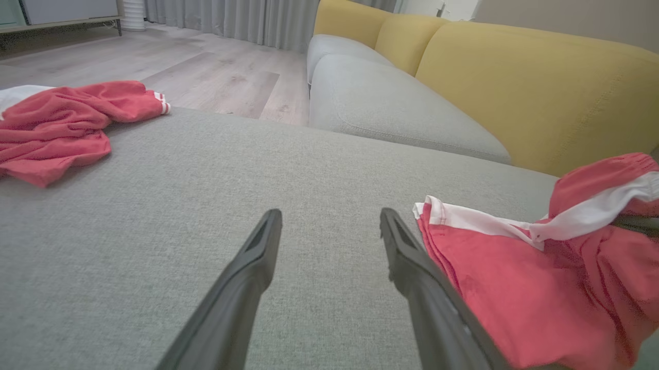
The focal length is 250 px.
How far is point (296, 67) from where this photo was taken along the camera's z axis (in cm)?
252.4

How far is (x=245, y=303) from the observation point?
0.220 feet

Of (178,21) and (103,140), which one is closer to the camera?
(103,140)

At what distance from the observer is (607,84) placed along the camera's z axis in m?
0.554

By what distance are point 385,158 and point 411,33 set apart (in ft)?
5.576

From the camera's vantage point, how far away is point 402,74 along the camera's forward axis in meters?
1.272

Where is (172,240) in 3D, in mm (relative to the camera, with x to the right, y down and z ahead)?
(-125, 35, 196)

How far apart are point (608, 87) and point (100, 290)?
3.143 ft

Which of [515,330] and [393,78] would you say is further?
[393,78]

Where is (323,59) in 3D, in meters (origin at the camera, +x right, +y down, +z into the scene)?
(-0.036, -0.765, 1.389)

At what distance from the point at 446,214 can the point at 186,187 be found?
26.6cm

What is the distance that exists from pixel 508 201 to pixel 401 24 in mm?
2034

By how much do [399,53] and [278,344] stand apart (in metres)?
2.041

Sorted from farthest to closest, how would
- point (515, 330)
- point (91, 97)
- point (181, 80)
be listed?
point (181, 80) > point (91, 97) > point (515, 330)

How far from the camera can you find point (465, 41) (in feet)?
3.590

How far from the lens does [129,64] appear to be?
5.207 ft

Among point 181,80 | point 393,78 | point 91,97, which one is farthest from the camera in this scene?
point 181,80

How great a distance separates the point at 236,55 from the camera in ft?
7.873

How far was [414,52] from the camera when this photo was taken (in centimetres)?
156.4

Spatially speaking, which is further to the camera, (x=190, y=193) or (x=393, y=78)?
(x=393, y=78)

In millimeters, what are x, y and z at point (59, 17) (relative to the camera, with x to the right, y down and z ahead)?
(-1779, -1185, 1501)

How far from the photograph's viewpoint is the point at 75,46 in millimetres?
1659

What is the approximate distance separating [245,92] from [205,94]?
0.833ft
